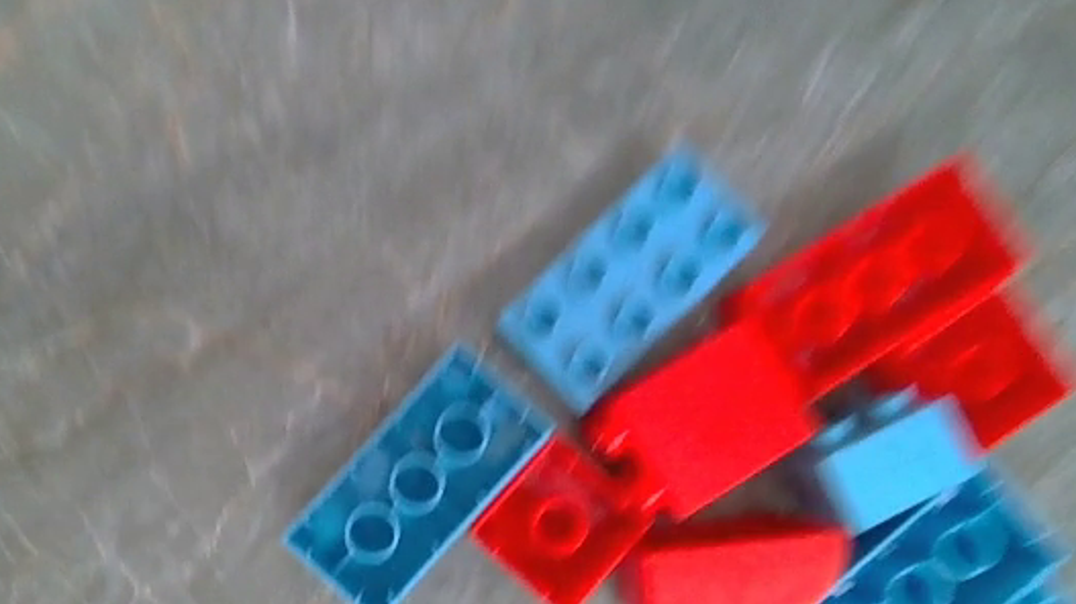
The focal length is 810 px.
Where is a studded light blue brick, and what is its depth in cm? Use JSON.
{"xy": [664, 245], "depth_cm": 20.0}
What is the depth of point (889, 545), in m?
0.192
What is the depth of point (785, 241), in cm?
21.8
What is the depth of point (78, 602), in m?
0.214
